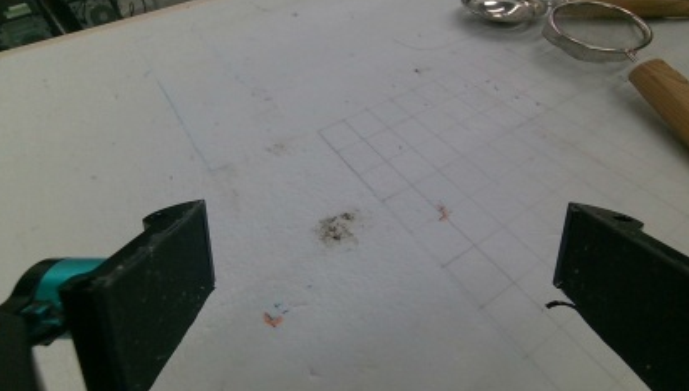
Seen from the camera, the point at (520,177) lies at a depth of 7.9 in.
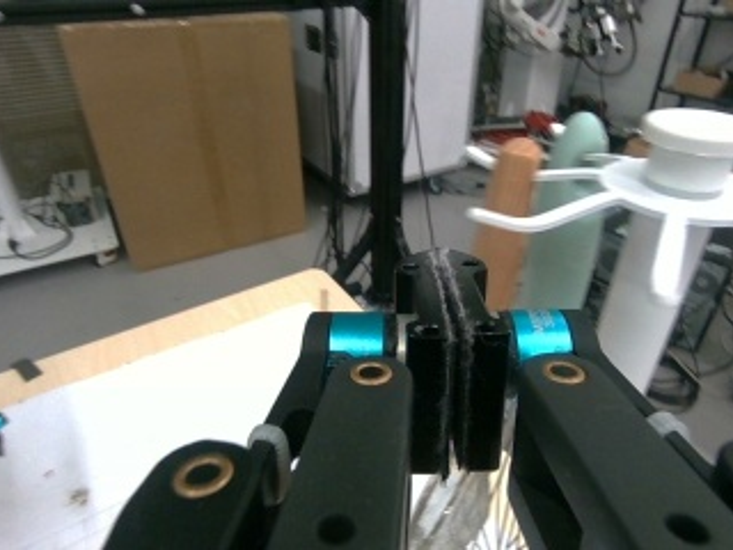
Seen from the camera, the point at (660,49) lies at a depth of 106.9 in.
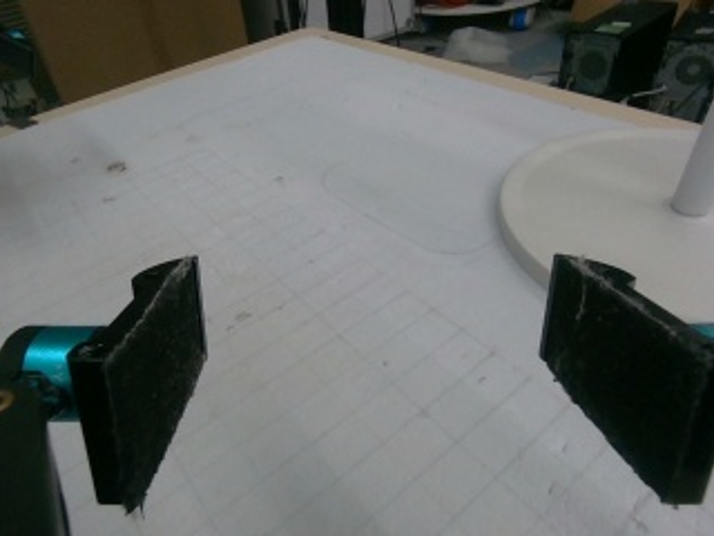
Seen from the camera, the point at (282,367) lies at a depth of 9.2 in.
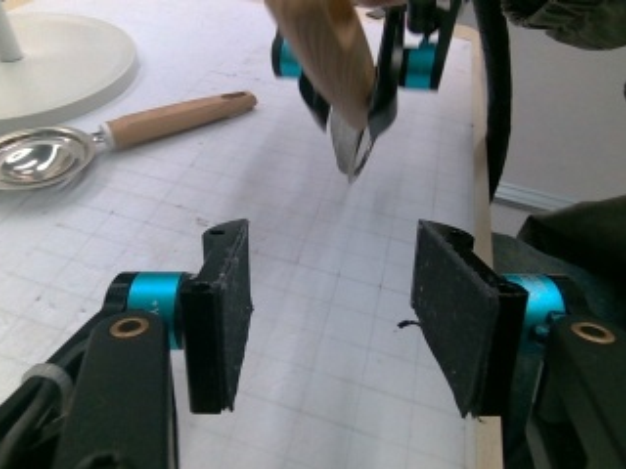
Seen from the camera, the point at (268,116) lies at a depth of 13.4 in.
